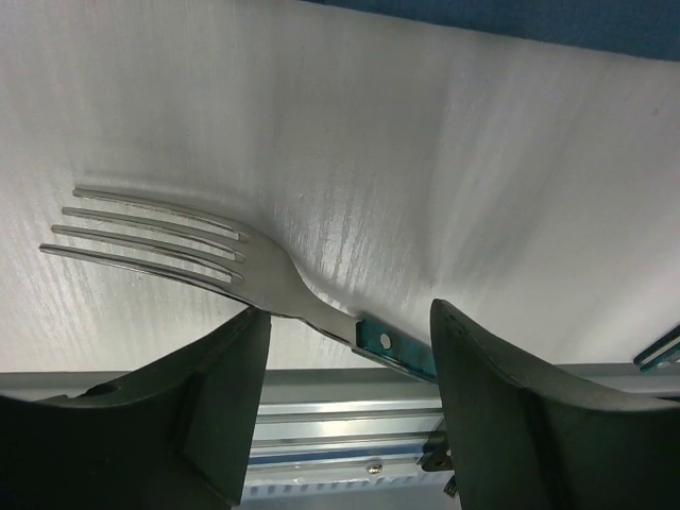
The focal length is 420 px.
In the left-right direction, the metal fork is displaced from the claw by 2.6 cm left.
